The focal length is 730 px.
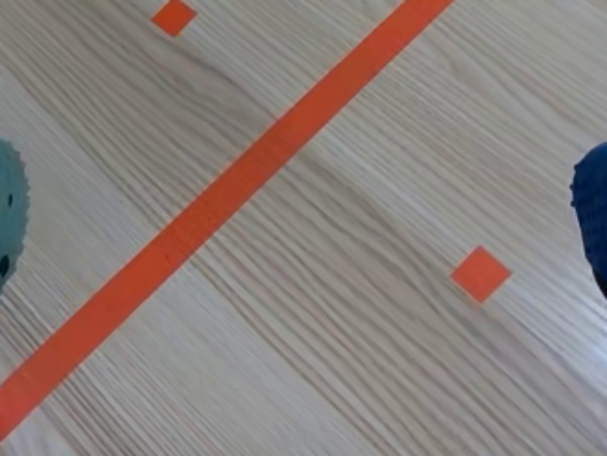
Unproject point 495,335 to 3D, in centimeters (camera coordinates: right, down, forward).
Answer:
(8.5, 4.7, 31.8)

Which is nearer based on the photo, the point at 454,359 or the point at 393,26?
the point at 454,359

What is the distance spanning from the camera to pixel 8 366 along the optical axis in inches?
13.85

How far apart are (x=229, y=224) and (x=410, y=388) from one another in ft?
0.377

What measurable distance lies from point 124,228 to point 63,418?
9.0 cm

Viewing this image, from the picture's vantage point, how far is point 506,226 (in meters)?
0.332

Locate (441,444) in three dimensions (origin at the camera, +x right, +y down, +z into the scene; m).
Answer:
(0.058, 0.090, 0.308)

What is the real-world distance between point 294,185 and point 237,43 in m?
0.091

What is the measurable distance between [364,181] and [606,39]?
0.146 meters

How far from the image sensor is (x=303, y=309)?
337 millimetres

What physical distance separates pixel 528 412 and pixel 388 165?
0.424 ft

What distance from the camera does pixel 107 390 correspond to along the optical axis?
340mm

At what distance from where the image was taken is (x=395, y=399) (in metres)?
0.317

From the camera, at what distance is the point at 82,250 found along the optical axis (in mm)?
365

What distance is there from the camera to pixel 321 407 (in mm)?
322

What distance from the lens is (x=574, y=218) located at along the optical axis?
0.326 meters

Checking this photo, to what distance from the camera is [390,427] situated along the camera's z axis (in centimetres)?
31.4

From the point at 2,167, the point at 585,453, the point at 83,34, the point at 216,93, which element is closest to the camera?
the point at 2,167

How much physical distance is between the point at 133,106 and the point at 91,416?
155 millimetres

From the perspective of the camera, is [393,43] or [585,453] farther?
[393,43]

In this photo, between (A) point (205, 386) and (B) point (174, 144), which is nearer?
(A) point (205, 386)

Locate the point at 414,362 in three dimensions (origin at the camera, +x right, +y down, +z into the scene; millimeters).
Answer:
(49, 58, 320)

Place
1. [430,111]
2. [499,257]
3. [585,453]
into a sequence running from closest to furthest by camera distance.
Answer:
[585,453] → [499,257] → [430,111]
